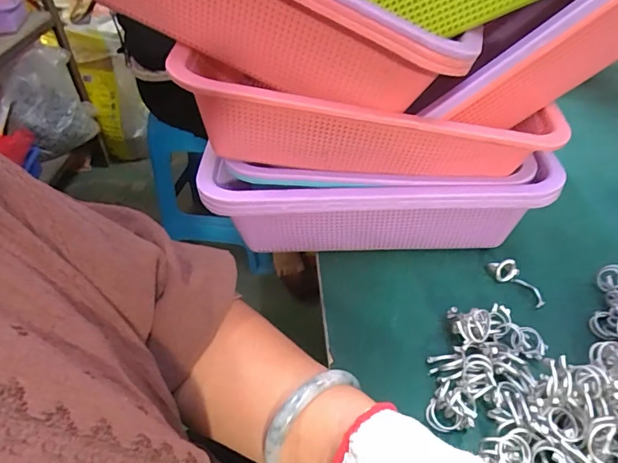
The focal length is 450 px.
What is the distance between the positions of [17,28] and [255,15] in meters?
1.387

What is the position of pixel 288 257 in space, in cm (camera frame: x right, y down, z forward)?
(-5.9, 7.6, 132.4)

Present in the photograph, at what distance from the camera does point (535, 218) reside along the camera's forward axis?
450mm

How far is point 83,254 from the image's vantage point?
0.213 m

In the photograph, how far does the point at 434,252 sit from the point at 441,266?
0.057 feet

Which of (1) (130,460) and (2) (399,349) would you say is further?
(2) (399,349)

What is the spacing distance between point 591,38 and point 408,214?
17.4 cm

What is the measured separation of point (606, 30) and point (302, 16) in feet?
0.682

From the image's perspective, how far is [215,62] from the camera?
338 mm

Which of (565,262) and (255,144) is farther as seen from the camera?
(565,262)

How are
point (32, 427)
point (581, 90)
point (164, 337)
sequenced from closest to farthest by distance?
1. point (32, 427)
2. point (164, 337)
3. point (581, 90)

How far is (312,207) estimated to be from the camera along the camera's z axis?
1.143 ft

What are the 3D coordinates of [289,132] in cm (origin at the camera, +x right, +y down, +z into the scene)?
(-1.5, -7.5, 34.0)

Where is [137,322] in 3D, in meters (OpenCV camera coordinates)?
(-0.090, 0.048, 0.240)

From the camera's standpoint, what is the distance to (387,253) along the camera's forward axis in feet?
1.385

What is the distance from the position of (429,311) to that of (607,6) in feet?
0.811

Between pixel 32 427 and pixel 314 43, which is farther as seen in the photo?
pixel 314 43

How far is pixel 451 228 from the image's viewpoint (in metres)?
0.386

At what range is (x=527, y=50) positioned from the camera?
0.975 feet

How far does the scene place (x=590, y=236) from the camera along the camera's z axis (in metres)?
0.433

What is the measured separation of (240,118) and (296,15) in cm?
8.4

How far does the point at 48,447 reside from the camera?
155mm

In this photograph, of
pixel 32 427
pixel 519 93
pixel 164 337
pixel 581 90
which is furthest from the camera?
pixel 581 90
